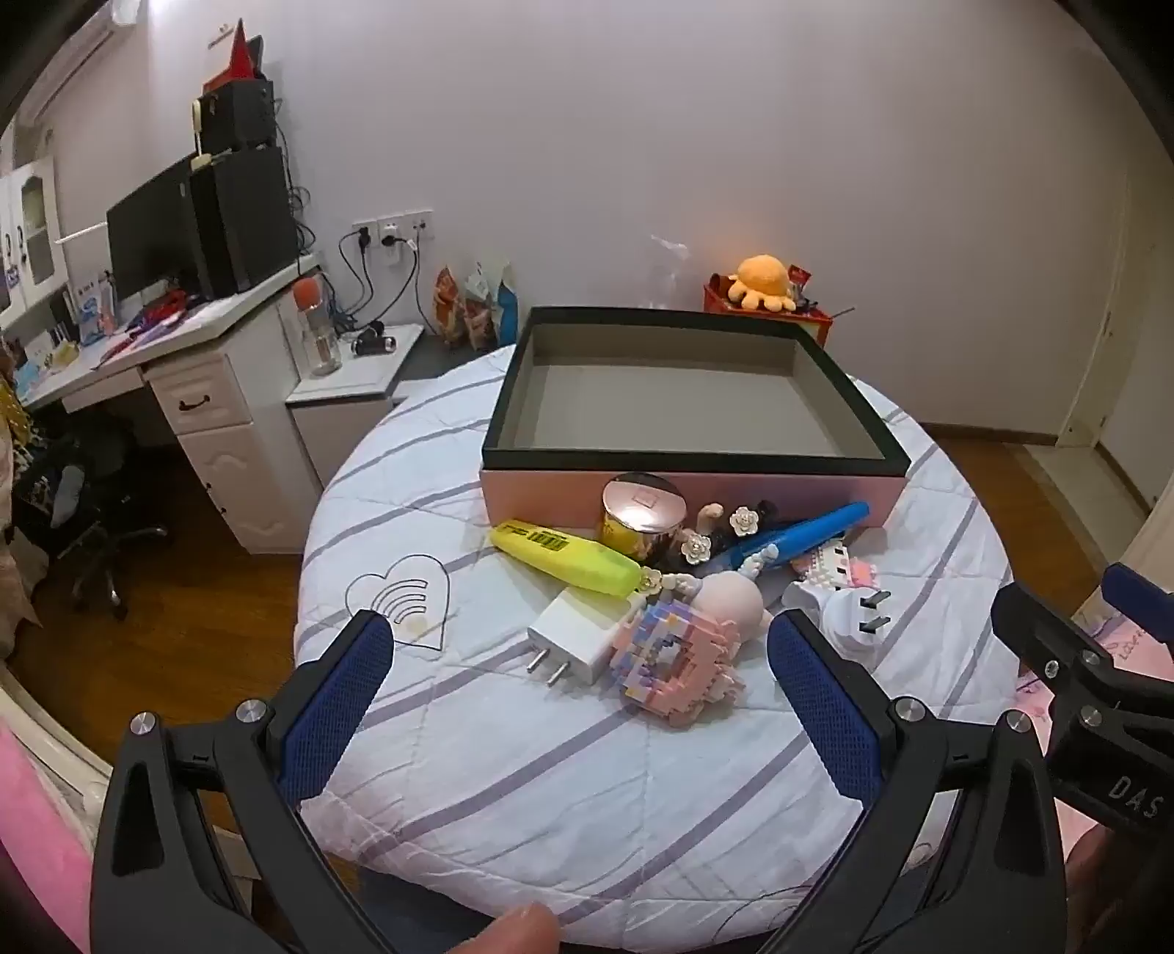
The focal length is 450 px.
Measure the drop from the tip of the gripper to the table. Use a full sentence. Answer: The fingertips are 98 mm off the table.
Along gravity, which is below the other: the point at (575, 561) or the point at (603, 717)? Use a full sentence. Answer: The one that's lower is the point at (603, 717).
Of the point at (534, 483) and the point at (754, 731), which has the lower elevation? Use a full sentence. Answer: Of the point at (534, 483) and the point at (754, 731), the point at (754, 731) is lower.
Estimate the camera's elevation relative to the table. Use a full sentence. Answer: The lens's height over the table is 211 mm.
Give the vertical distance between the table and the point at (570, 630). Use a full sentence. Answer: The point at (570, 630) is 17 mm above the table.
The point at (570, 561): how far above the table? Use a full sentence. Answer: The point at (570, 561) is 30 mm above the table.
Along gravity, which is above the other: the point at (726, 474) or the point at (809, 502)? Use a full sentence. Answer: The one that's higher is the point at (726, 474).
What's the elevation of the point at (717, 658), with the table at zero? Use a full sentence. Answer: Relative to the table, the height of the point at (717, 658) is 26 mm.
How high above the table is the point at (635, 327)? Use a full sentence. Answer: The point at (635, 327) is 39 mm above the table.
